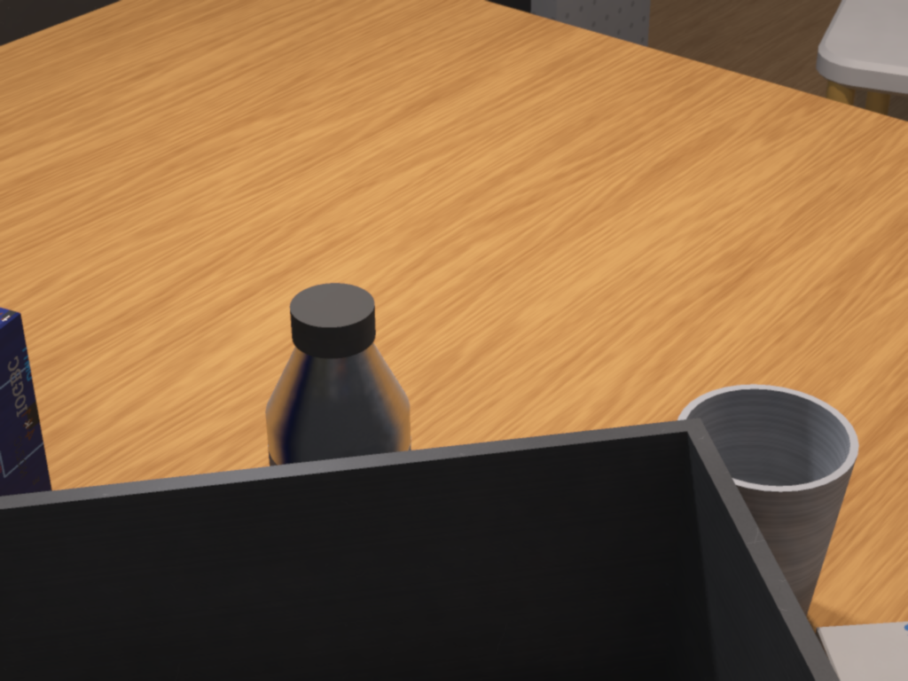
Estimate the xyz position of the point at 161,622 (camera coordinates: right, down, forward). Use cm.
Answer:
(-10.0, 9.7, 55.4)

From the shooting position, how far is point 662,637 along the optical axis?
60.2 cm

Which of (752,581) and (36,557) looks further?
(36,557)

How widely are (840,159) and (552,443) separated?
0.512 meters

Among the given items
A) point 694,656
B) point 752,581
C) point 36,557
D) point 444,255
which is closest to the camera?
point 752,581

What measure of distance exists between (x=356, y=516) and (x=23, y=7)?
72.9 cm

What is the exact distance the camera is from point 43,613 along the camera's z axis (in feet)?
1.780

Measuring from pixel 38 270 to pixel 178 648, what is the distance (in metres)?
0.375

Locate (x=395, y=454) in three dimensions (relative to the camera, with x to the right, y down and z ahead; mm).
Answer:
(-20, 38, 540)

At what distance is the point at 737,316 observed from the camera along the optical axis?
2.753 feet

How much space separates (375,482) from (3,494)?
135 millimetres

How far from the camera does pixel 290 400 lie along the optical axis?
57.6cm

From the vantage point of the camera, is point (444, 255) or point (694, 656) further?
point (444, 255)

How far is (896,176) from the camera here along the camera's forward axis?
3.188 feet

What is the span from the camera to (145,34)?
3.821 ft

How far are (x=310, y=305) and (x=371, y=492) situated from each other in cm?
7.3

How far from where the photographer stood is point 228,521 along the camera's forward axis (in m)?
0.536

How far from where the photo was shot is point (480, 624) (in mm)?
581

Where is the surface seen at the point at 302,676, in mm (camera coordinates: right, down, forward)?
(-54, 120, 579)

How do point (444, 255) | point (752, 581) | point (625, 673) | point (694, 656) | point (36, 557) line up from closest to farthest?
point (752, 581)
point (36, 557)
point (694, 656)
point (625, 673)
point (444, 255)

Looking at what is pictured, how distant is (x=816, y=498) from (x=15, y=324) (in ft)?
0.944

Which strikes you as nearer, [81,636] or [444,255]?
[81,636]

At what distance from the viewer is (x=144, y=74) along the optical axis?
1105 mm
